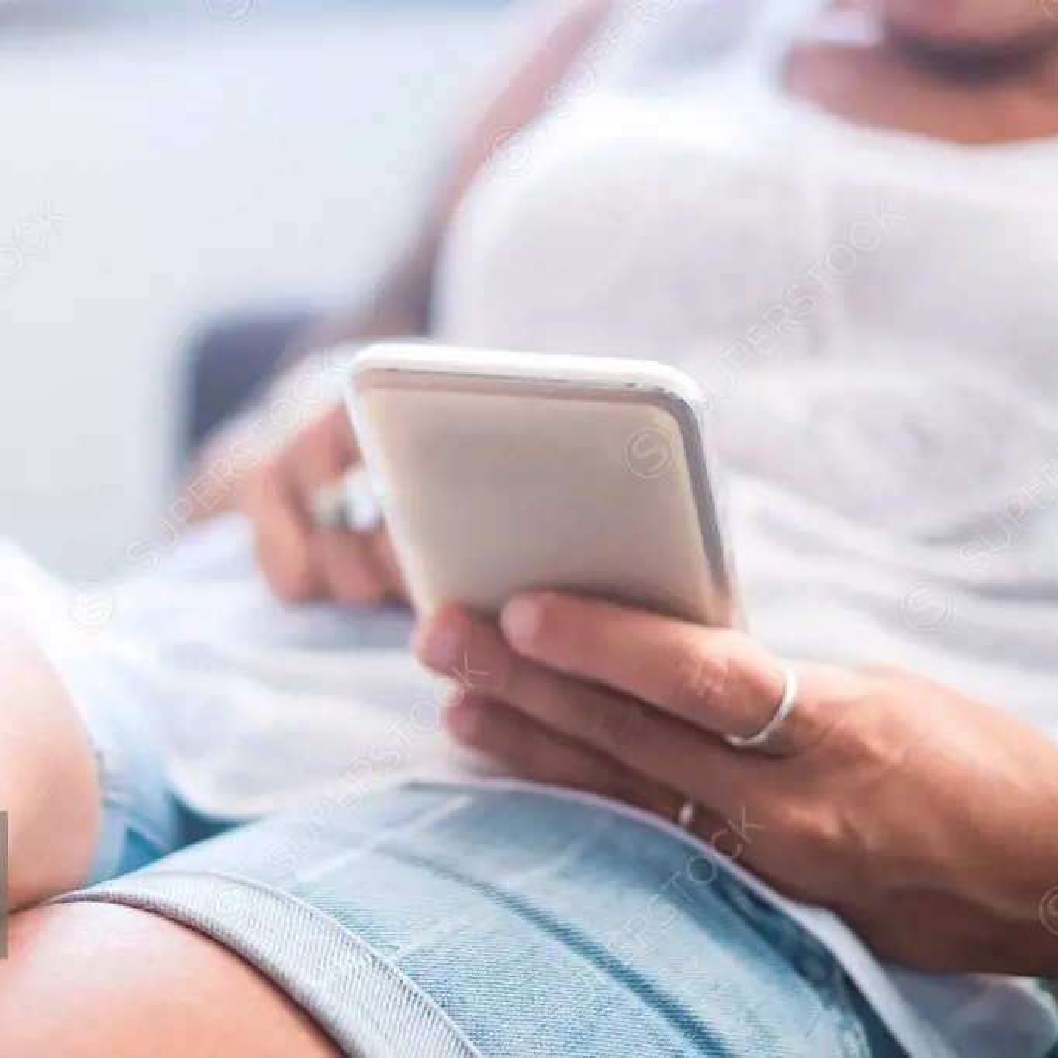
<question>How far is the white smartphone at (x=542, y=477) from me, looking through this camera? Write numbers in words.</question>
<answer>Thirty-seven centimetres.</answer>
<question>Work out how far pixel (x=788, y=875) is from the camera's viewpoint. Write numbers in words.</question>
<answer>Thirty-seven centimetres.</answer>
<question>From pixel (x=947, y=593), how far is the white smartphone at (x=542, y=477)? Write numbers in words.</question>
<answer>Twelve centimetres.</answer>
<question>Pixel (x=691, y=799) and pixel (x=860, y=439): which of them is farther from the lens?</question>
<answer>Pixel (x=860, y=439).</answer>
